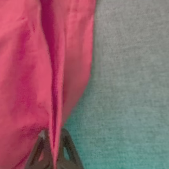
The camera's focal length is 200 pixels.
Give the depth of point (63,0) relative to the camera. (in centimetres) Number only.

14.1

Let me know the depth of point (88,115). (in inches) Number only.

4.3

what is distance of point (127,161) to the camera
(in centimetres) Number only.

9.7

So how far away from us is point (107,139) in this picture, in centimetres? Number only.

10.3

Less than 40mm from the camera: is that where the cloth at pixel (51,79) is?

No.

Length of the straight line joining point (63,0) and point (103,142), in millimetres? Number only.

96

